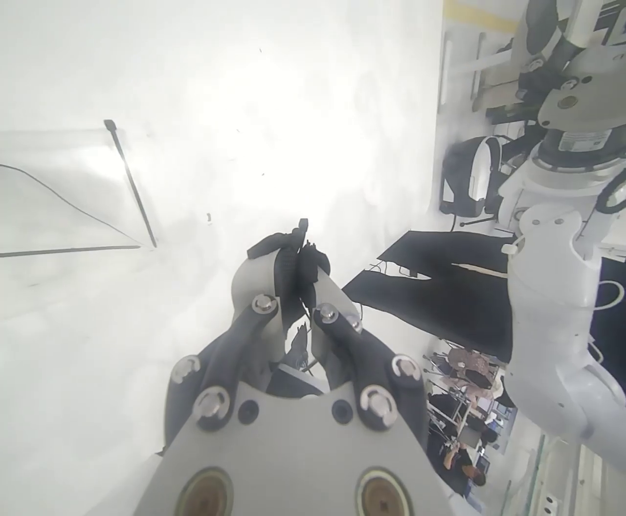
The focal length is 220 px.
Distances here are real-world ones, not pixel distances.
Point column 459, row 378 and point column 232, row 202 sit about 440 cm from each other.
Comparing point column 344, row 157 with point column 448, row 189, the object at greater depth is point column 448, row 189.
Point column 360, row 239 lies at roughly 40 cm from the camera.
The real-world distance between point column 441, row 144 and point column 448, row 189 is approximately 45 cm.
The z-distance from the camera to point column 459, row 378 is 332 cm.
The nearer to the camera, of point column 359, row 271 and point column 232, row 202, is point column 232, row 202.
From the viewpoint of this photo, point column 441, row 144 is 193 cm away.
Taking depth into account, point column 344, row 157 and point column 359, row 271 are 21 cm apart.
